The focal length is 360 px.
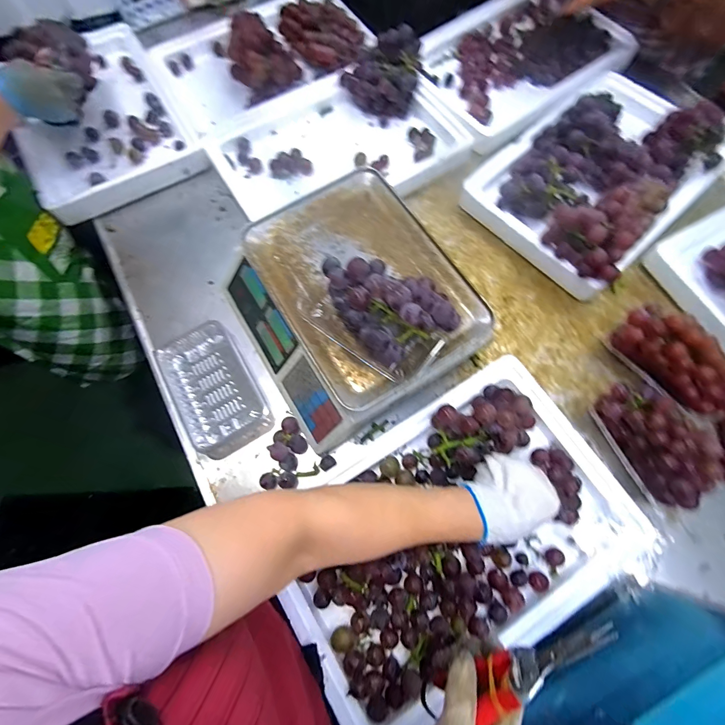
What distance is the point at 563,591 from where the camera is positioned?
456mm

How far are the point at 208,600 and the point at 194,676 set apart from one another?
0.048 meters

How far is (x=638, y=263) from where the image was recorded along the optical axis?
64.7 centimetres

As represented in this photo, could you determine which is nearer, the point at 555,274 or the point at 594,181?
the point at 555,274

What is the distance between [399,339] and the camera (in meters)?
0.435

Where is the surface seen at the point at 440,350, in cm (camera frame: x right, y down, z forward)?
(10.1, -1.6, 46.7)

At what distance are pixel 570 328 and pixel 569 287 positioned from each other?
0.069 meters

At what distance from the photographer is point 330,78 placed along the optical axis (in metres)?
0.765

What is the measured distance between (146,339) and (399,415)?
441 mm

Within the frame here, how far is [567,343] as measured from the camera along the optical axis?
23.68 inches

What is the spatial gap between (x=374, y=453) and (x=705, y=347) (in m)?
0.493

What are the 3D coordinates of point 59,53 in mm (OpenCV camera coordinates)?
(-515, -524, 610)

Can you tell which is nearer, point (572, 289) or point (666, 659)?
point (666, 659)

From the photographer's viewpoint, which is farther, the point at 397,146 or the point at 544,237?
the point at 397,146

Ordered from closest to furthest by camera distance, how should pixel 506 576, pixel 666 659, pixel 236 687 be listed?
pixel 236 687 < pixel 666 659 < pixel 506 576

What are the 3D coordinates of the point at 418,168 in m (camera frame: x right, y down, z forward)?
(0.110, -0.379, 0.702)

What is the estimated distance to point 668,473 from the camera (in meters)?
0.479

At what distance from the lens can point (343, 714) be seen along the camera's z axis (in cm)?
40.1

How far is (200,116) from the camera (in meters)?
0.793

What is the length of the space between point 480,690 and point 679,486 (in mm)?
375

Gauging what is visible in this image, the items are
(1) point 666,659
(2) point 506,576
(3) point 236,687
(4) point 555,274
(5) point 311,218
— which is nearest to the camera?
(3) point 236,687

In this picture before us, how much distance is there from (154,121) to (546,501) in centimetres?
101.1

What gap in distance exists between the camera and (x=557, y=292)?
0.633m
